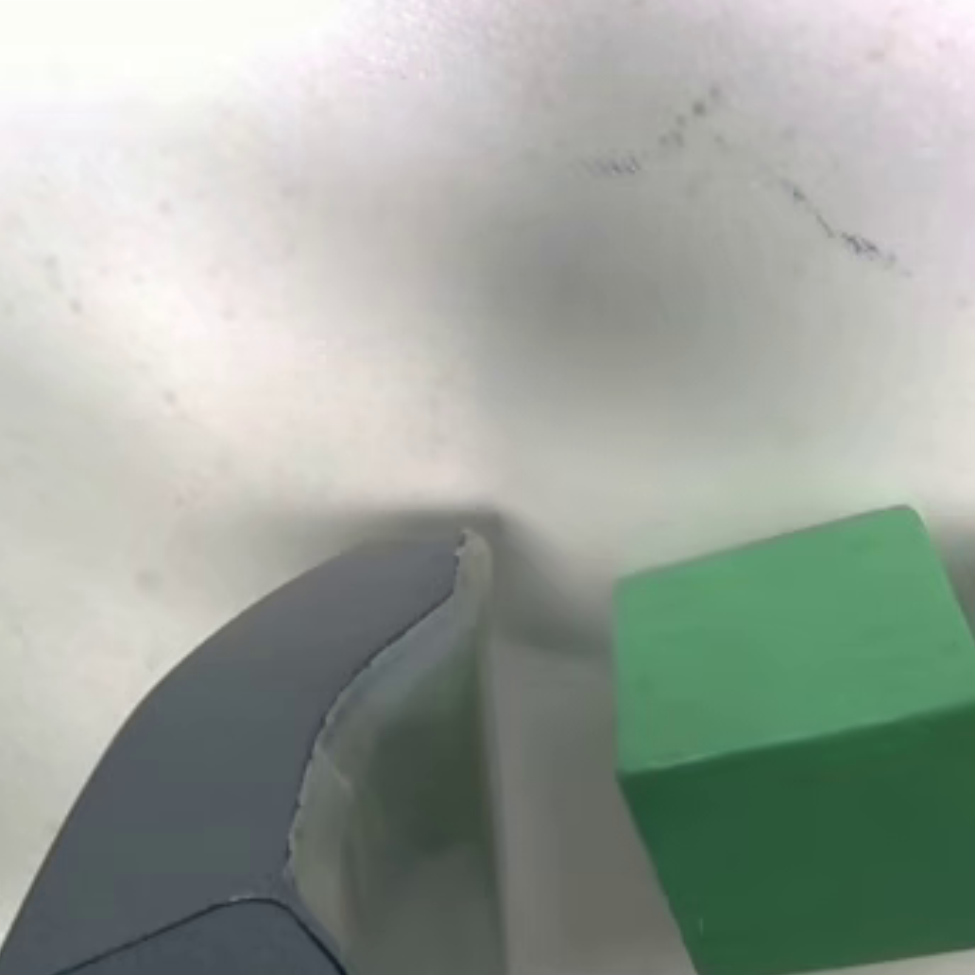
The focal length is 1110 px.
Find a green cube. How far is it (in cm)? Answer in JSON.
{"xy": [812, 775], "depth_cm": 11.3}
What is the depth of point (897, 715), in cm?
11.1
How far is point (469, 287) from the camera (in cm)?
13.0
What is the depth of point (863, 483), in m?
0.14
